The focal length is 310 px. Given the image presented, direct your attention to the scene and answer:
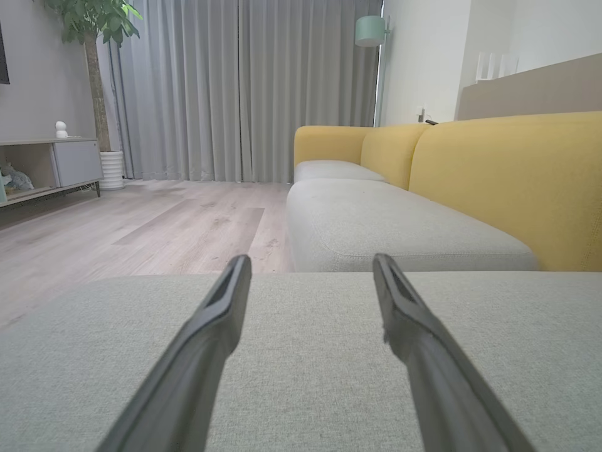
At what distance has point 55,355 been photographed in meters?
0.29

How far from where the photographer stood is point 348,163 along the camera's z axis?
8.551 ft

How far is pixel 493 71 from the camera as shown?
5.455 ft

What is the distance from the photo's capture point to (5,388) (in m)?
0.25

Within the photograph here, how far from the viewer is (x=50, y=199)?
2587mm

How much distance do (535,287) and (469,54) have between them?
5.788 feet

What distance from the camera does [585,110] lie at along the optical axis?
969 millimetres

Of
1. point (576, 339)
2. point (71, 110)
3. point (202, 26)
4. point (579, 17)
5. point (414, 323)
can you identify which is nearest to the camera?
point (414, 323)

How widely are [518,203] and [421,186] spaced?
27.82 inches

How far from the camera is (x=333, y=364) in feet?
0.88

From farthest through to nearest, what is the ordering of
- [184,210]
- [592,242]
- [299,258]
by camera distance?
[184,210] > [299,258] > [592,242]

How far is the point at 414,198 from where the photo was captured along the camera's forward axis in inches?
46.39

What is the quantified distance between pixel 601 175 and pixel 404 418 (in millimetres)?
747

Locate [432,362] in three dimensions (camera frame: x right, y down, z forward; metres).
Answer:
(0.029, 0.030, 0.066)

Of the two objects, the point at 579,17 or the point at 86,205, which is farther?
the point at 86,205

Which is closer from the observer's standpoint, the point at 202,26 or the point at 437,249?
the point at 437,249

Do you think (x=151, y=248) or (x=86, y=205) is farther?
(x=86, y=205)

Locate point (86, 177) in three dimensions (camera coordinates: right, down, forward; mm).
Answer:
(-1758, -399, 2540)

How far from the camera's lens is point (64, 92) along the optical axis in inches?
107.49

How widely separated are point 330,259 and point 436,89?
1.90m

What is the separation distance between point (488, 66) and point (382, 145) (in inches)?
29.51

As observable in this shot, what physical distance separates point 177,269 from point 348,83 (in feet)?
10.02

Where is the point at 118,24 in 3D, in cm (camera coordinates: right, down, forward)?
(-155.4, -172.4, 265.3)
